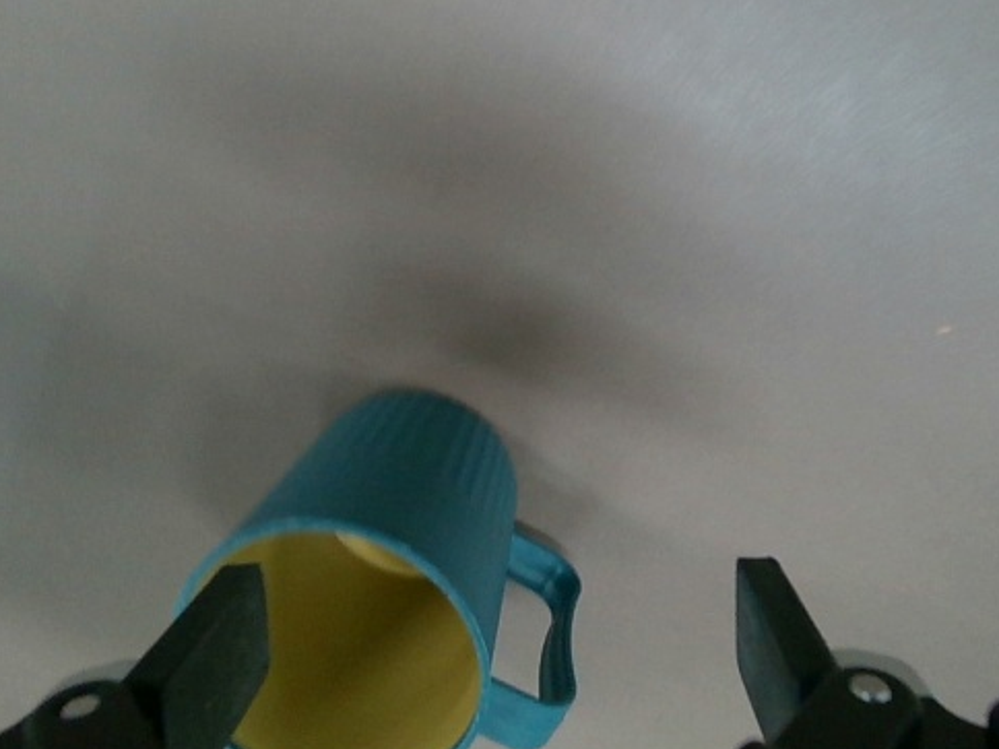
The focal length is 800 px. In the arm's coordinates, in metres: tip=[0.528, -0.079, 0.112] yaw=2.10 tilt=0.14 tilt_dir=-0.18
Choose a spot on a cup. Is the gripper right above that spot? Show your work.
Cup: pixel (395, 496)
Where the gripper would land: (547, 388)
Offset right in the image: about -0.034 m
Offset up in the image: about -0.005 m
Image right, in the arm's axes = (cos(yaw), sin(yaw)) = (cos(2.10), sin(2.10)) = (-0.505, 0.863)
Image up, in the arm's axes = (-sin(yaw), cos(yaw)) = (-0.863, -0.505)
Move = offset right * image right + offset up * image up = -0.034 * (-0.505, 0.863) + (-0.005) * (-0.863, -0.505) = (0.021, -0.027) m
New position = tip + move = (0.528, -0.079) + (0.021, -0.027) = (0.549, -0.106) m
Length of the move = sqrt(0.021^2 + (-0.027)^2) = 0.034 m
Lined up (within 0.02 m)? 0.034 >= 0.02, so no
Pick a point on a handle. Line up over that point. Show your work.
Handle: pixel (519, 719)
Where the gripper would land: (547, 388)
Offset right in the image: about -0.004 m
Offset up in the image: about -0.078 m
Image right, in the arm's axes = (cos(yaw), sin(yaw)) = (cos(2.10), sin(2.10)) = (-0.505, 0.863)
Image up, in the arm's axes = (-sin(yaw), cos(yaw)) = (-0.863, -0.505)
Move = offset right * image right + offset up * image up = -0.004 * (-0.505, 0.863) + (-0.078) * (-0.863, -0.505) = (0.069, 0.036) m
New position = tip + move = (0.528, -0.079) + (0.069, 0.036) = (0.597, -0.043) m
Length of the move = sqrt(0.069^2 + 0.036^2) = 0.078 m
Lined up before the move (within 0.02 m)? 0.078 >= 0.02, so no
